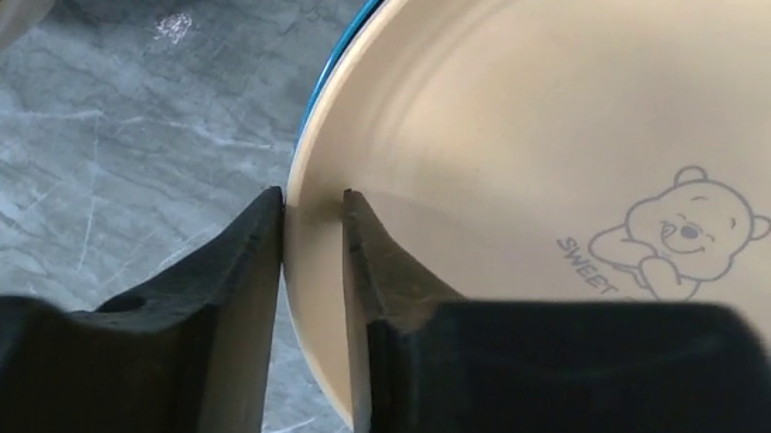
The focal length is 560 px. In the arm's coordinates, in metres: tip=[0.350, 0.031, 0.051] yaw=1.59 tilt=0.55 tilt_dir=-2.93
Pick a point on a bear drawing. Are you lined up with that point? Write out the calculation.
Bear drawing: at (681, 237)
Where the gripper would land: (310, 204)
Error right in the picture ≈ 0.103 m
Error up in the picture ≈ -0.012 m
Picture right, in the arm's axes = (cos(yaw), sin(yaw)) = (cos(1.59), sin(1.59)) = (-0.019, 1.000)
Picture up, in the arm's axes = (-sin(yaw), cos(yaw)) = (-1.000, -0.019)
Move = error right × picture right + error up × picture up = 0.103 × (-0.019, 1.000) + (-0.012) × (-1.000, -0.019) = (0.010, 0.103) m
Goal = tip + move = (0.350, 0.031) + (0.010, 0.103) = (0.360, 0.134) m
Length of the move = √(0.010² + 0.103²) = 0.103 m
Lined up (within 0.02 m)? 0.103 ≥ 0.02, so no
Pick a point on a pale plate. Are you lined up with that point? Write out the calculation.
Pale plate: at (547, 113)
Where the gripper would land: (310, 204)
Error right in the picture ≈ 0.061 m
Error up in the picture ≈ 0.023 m
Picture right, in the arm's axes = (cos(yaw), sin(yaw)) = (cos(1.59), sin(1.59)) = (-0.019, 1.000)
Picture up, in the arm's axes = (-sin(yaw), cos(yaw)) = (-1.000, -0.019)
Move = error right × picture right + error up × picture up = 0.061 × (-0.019, 1.000) + 0.023 × (-1.000, -0.019) = (-0.024, 0.061) m
Goal = tip + move = (0.350, 0.031) + (-0.024, 0.061) = (0.326, 0.092) m
Length of the move = √((-0.024)² + 0.061²) = 0.066 m
Lined up (within 0.02 m)? 0.066 ≥ 0.02, so no
